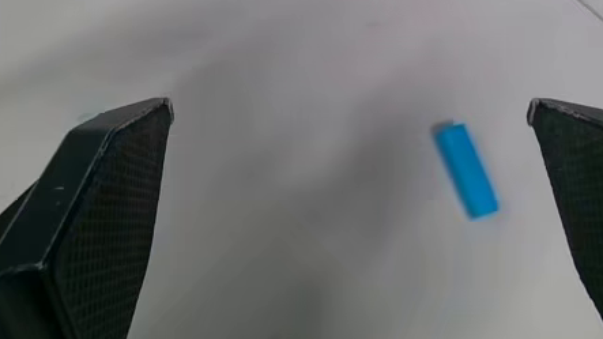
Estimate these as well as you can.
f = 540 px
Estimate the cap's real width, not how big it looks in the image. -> My estimate is 0.5 inches.
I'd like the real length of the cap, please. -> around 1.5 inches
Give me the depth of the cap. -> The depth is 7.2 inches.
